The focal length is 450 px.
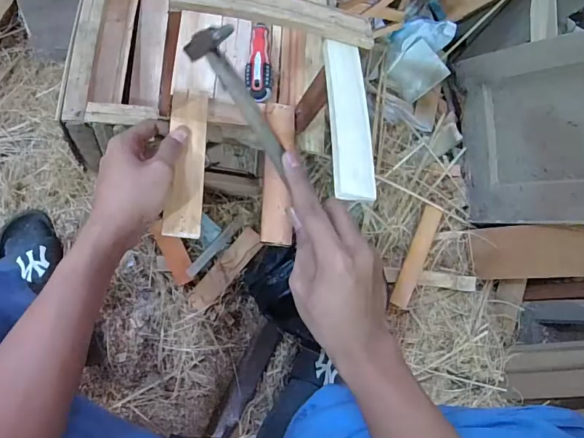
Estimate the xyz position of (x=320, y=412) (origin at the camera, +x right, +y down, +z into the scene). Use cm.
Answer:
(5.0, 27.6, 60.9)

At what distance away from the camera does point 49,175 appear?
0.640 meters

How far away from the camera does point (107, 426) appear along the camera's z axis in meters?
0.355

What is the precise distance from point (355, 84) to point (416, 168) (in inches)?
21.59

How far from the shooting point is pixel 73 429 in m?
0.336

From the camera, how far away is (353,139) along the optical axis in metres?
0.294

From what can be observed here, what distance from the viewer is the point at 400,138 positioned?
32.56 inches

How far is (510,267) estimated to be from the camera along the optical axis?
81.5 centimetres

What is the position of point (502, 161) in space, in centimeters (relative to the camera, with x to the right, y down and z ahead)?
(41.5, -12.6, 80.3)

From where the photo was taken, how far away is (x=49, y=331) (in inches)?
11.23

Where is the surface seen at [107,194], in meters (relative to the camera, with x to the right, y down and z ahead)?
(-0.151, -0.023, 0.352)

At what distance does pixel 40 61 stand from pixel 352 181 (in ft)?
2.234

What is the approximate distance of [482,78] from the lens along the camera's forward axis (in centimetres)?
85.0

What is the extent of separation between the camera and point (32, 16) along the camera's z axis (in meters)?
0.621
